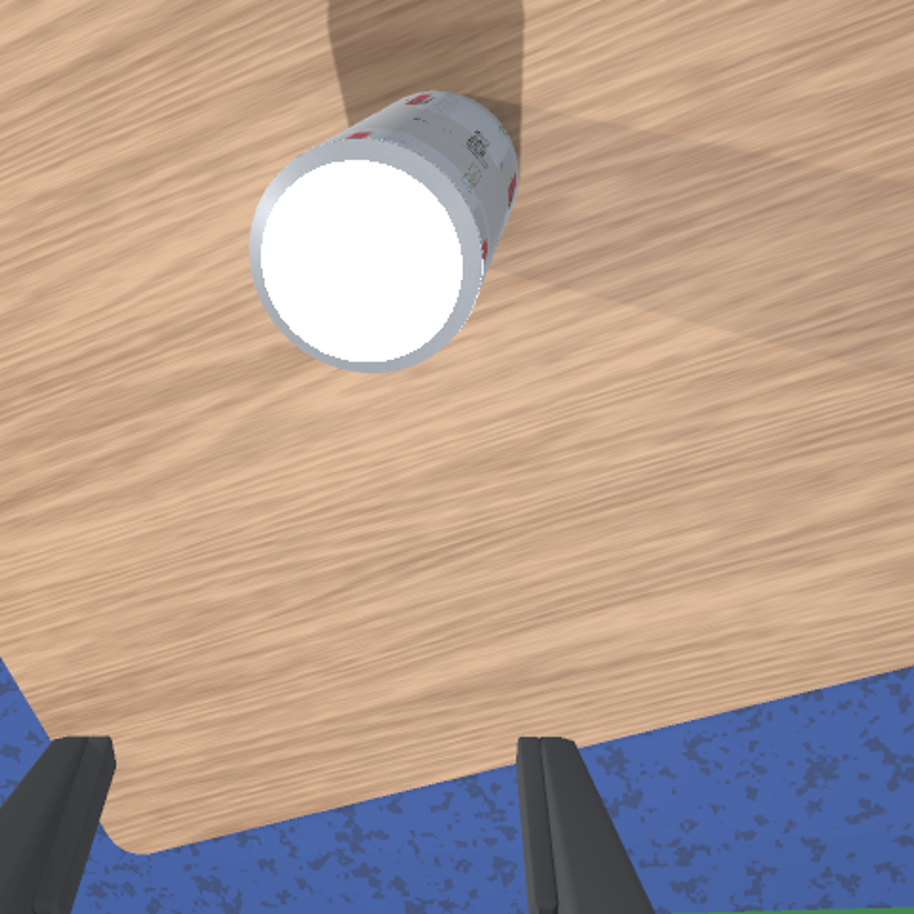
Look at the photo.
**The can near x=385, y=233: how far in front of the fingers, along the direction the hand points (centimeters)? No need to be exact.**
approximately 15 cm

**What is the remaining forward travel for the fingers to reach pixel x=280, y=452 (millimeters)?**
approximately 277 mm

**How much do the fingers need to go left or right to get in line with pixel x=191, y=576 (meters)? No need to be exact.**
left by 0.08 m

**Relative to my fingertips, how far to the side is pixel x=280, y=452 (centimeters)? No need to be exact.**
left by 5 cm

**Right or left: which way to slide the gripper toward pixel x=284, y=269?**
left

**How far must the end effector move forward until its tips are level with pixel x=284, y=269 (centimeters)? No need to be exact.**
approximately 16 cm

